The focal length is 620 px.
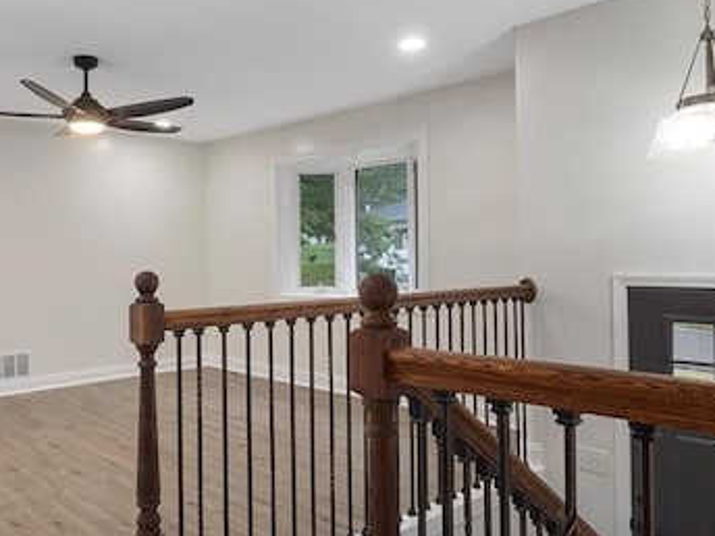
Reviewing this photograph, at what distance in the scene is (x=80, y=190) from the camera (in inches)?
225

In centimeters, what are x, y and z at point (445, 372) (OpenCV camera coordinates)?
(15, 19, 115)

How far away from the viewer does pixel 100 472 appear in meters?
3.40

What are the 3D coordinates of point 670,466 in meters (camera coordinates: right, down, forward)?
(1.44, 0.93, 3.13)

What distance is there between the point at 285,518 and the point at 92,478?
3.85ft

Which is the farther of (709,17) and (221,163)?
(221,163)

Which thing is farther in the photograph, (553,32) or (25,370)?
(25,370)

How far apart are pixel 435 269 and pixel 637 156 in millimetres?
1947

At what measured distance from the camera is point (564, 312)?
349 centimetres

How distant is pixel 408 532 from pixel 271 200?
401 centimetres

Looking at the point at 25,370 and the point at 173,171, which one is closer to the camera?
the point at 25,370

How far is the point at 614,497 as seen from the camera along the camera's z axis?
10.9ft

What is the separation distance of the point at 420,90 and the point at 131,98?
7.67 feet

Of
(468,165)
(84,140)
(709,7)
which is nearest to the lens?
(709,7)

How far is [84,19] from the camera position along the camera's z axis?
3.15 metres

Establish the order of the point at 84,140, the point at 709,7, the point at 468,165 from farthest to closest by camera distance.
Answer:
1. the point at 84,140
2. the point at 468,165
3. the point at 709,7

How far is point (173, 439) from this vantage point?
406cm

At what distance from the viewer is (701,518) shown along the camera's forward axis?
10.0 feet

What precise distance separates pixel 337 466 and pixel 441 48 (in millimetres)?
2644

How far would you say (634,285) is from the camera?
10.7ft

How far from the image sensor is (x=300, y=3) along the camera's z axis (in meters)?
3.14

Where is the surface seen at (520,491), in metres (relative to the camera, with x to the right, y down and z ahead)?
(0.44, 0.62, 1.81)

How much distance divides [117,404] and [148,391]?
3345mm
